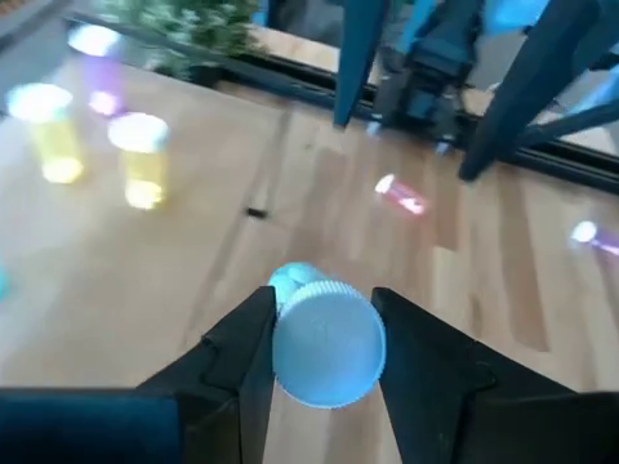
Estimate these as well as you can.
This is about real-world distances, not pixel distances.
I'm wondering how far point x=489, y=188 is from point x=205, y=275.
47.0 centimetres
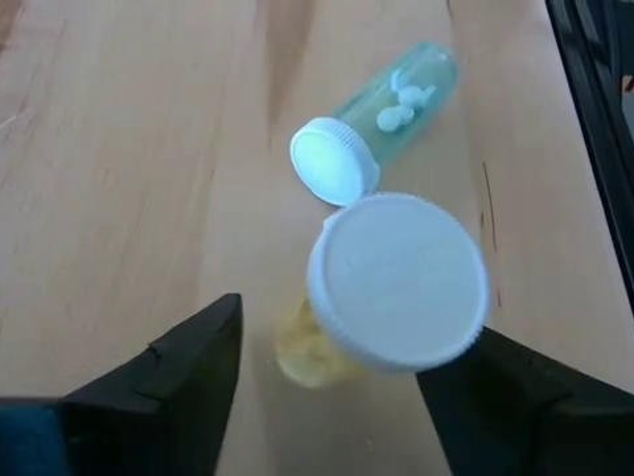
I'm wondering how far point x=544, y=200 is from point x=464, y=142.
3.7 centimetres
